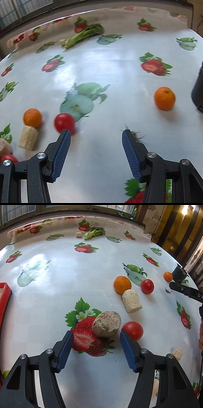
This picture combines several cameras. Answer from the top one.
The leafy green vegetable near (84, 35) or the orange near (165, 98): which one is nearer the camera?
The orange.
Please compare the tomato near (64, 122) and point (85, 202) and say which is nearer to the camera.
Point (85, 202).
From the camera's point of view, which is nearer: point (56, 5) or point (166, 126)?
Point (166, 126).
dist point (85, 202) to the leafy green vegetable near (84, 35)?
0.443 meters.
Looking at this photo, what's the depth of point (82, 129)?
0.177 meters.
What is the distance between the camera and point (59, 198)?
0.115 meters.
In the actual world, point (24, 175) is how far from point (52, 79)?
0.241 meters.
From the camera, how far is point (52, 79)?
0.268 meters.
